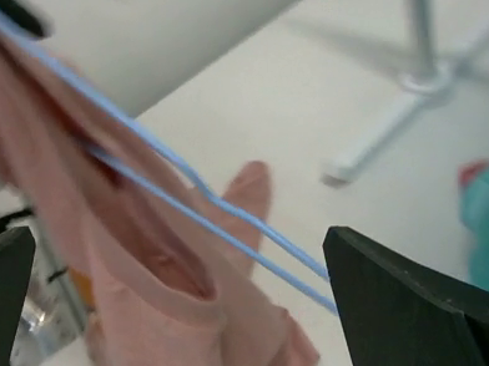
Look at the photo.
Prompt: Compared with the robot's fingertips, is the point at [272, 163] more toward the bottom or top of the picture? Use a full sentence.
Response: The point at [272, 163] is nearer the top of the picture than the robot's fingertips.

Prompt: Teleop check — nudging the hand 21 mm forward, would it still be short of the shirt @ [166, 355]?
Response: Yep.

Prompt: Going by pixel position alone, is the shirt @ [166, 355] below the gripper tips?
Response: Yep.

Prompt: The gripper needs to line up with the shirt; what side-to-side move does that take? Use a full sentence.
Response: Relative to the jaws, the side-to-side position of the shirt is 9 mm to the left.

